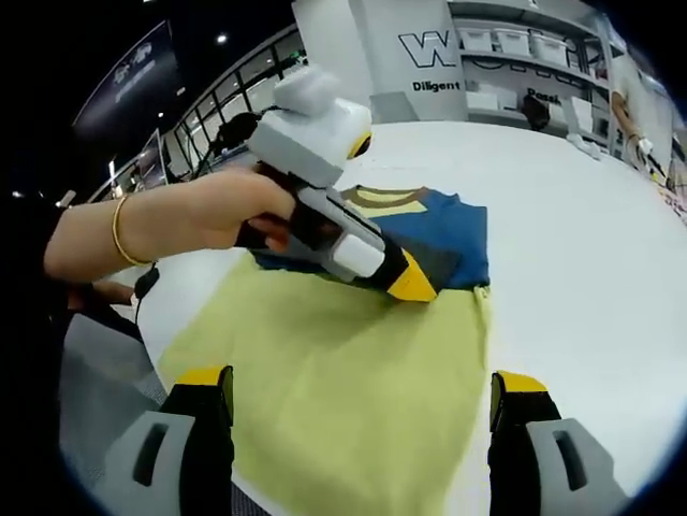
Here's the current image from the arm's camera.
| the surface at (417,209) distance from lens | 12.4 inches |
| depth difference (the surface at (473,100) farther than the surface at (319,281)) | 41.0 inches |
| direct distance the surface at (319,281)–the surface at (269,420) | 6.3 inches |
